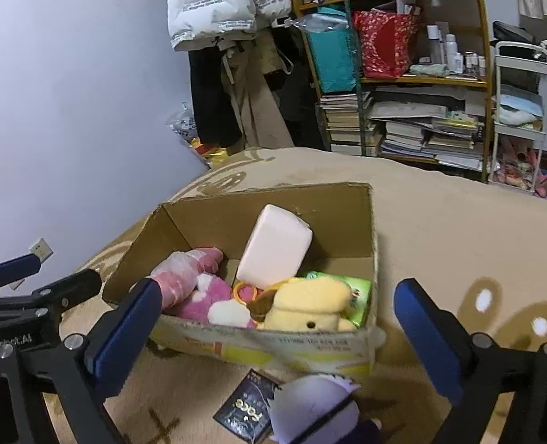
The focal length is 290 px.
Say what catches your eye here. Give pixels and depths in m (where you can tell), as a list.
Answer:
- white cart [519,101]
- open cardboard box [365,211]
- pink swirl-roll plush [179,276]: 0.282 m
- pink-and-white plush [214,309]: 0.275 m
- dark flat packet [246,408]: 0.215 m
- yellow plush [309,304]: 0.203 m

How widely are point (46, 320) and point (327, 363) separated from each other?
198 mm

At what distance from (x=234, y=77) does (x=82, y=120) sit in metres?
0.680

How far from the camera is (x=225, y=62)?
3.249ft

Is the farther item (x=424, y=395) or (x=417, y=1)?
(x=417, y=1)

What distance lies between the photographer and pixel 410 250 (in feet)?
1.040

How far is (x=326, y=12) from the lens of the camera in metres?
0.805

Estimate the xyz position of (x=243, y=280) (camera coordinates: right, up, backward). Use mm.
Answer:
(-29, -57, -272)

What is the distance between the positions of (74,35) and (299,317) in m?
1.334

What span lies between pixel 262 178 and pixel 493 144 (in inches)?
32.99

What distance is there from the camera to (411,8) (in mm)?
674

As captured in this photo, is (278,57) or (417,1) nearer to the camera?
(417,1)

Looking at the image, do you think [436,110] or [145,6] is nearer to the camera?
[436,110]

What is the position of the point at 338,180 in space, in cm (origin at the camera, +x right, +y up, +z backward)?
(11.1, 7.1, -47.9)

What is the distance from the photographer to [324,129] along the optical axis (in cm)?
116.6

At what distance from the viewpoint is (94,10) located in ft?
2.607

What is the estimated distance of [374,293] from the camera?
6.77 inches

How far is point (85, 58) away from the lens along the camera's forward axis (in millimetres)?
867
